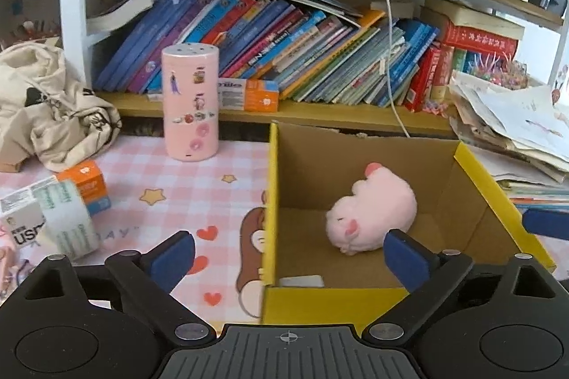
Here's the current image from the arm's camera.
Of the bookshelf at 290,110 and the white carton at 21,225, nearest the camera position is the white carton.
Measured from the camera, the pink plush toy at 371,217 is 34.0 centimetres away.
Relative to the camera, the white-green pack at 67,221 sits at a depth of 26.4 centimetres.
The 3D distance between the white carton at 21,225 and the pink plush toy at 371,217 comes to 40.2 centimetres.
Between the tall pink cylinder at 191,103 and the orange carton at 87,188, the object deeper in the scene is the tall pink cylinder.
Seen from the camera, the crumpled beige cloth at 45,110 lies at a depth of 41.5 centimetres.
